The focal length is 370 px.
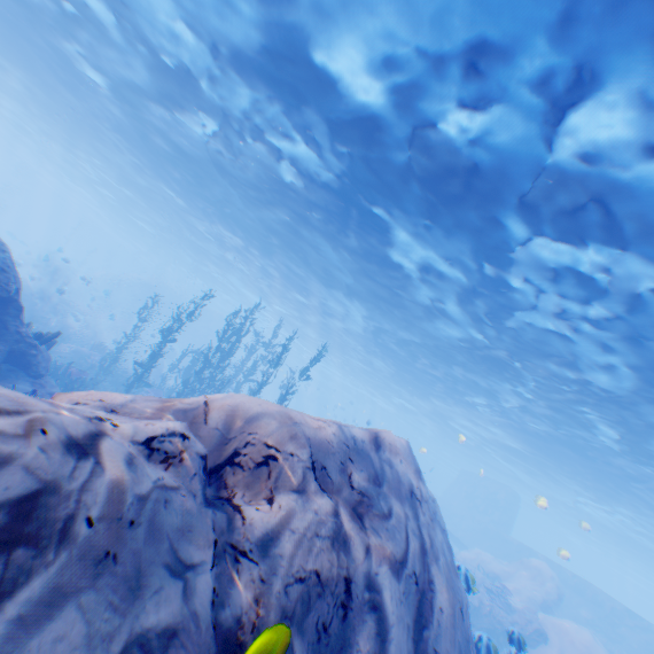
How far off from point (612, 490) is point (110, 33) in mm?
37936

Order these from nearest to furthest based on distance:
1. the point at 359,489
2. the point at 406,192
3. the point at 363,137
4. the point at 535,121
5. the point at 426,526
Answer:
the point at 359,489, the point at 426,526, the point at 535,121, the point at 363,137, the point at 406,192

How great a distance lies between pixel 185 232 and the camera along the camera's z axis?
3407 cm

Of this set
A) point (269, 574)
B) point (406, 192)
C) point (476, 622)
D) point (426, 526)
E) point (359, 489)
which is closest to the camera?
point (269, 574)

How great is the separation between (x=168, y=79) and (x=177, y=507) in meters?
16.9

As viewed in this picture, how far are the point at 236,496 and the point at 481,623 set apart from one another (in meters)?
21.3

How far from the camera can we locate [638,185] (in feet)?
25.4

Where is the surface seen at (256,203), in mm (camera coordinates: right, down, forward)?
(-3713, -6405, 19468)

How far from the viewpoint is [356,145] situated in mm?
11513

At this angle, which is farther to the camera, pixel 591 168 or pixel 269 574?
pixel 591 168

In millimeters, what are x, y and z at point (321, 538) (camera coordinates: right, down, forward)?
(-50, 1932, 3256)

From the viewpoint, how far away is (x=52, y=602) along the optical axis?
148 centimetres

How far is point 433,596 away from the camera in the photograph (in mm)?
4106

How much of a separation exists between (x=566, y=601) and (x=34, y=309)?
1734 inches

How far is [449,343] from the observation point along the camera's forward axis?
66.8 ft

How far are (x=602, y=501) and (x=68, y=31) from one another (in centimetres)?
4491

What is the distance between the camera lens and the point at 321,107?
434 inches

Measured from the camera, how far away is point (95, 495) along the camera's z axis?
185 cm

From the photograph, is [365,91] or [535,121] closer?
[535,121]

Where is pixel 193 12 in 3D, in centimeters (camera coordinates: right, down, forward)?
(-382, -893, 1081)

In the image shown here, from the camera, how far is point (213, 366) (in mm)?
18288

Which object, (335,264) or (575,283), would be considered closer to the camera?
(575,283)

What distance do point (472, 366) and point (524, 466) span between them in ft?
67.9
